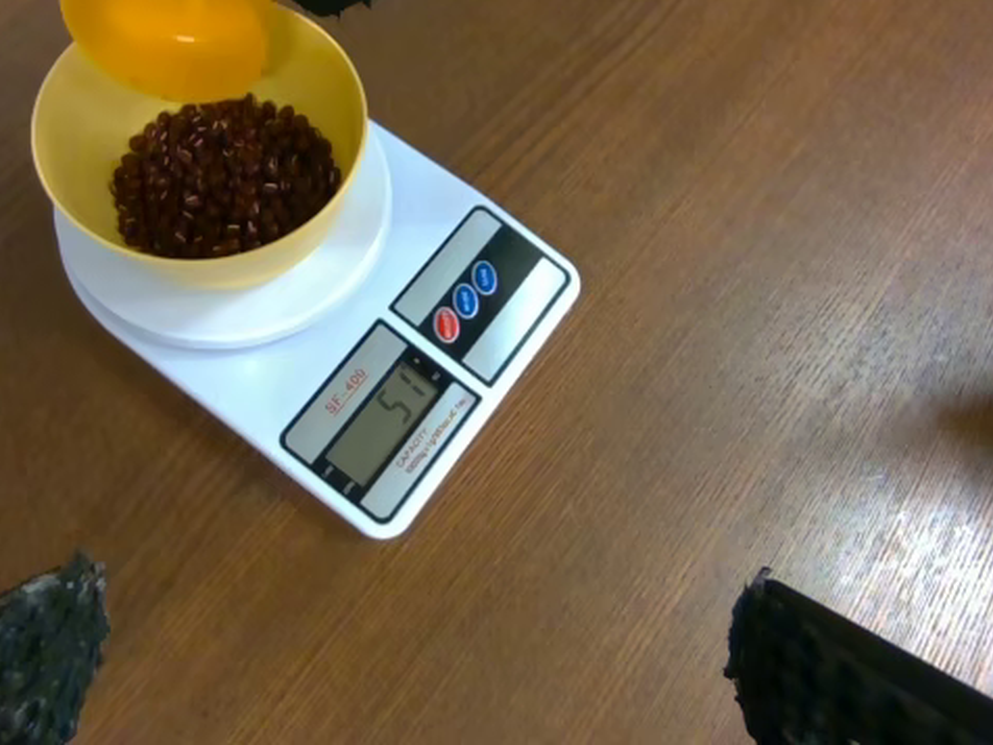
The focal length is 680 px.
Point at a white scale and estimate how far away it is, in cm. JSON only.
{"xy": [355, 362], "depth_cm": 28.5}
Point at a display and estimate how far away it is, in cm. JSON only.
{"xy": [389, 418], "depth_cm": 28.2}
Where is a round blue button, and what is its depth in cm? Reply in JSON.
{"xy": [485, 274], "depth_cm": 30.5}
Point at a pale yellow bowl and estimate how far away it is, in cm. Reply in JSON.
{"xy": [90, 111], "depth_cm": 26.3}
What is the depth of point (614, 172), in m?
0.351
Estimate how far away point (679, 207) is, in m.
0.346
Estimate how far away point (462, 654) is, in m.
0.271
